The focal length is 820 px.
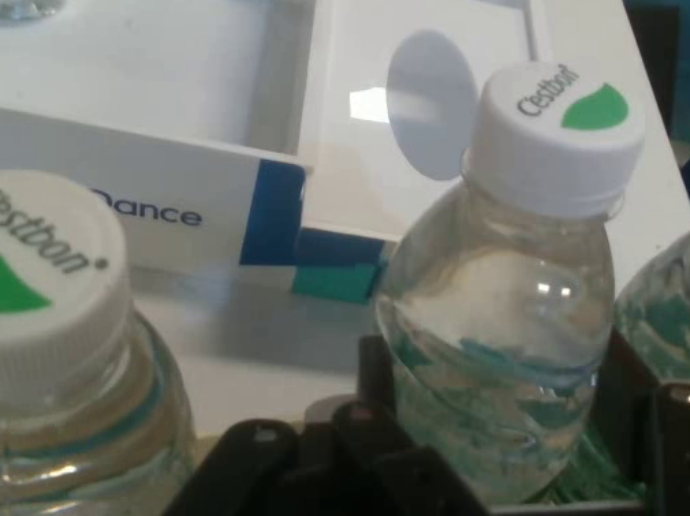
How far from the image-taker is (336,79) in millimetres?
329

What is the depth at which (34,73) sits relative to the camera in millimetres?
389

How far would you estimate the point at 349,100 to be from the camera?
1.063ft

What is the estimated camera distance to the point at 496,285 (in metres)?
0.163

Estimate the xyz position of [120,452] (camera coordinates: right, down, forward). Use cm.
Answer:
(-3.8, 3.3, 14.3)

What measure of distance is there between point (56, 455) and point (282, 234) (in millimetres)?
191

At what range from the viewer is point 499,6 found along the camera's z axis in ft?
1.290

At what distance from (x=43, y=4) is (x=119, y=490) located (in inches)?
12.68

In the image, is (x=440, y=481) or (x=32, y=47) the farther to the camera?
(x=32, y=47)

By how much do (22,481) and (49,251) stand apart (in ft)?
0.130

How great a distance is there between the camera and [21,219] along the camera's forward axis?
0.124m

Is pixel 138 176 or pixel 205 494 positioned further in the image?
pixel 138 176

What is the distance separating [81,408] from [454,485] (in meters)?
0.060

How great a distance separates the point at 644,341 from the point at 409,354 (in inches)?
3.69

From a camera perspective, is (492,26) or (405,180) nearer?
(405,180)

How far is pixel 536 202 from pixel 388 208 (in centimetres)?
14.6

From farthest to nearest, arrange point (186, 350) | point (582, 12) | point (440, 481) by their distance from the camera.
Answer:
point (582, 12)
point (186, 350)
point (440, 481)

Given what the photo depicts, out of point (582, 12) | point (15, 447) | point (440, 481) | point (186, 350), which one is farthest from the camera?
point (582, 12)

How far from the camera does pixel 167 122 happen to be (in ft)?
1.282

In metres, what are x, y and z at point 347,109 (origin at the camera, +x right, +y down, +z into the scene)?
(0.001, -0.058, 0.320)

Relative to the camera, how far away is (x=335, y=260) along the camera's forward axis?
1.020 ft

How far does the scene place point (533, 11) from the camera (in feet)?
1.257

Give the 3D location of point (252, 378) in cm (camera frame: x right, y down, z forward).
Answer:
(-3.6, 4.7, 32.4)
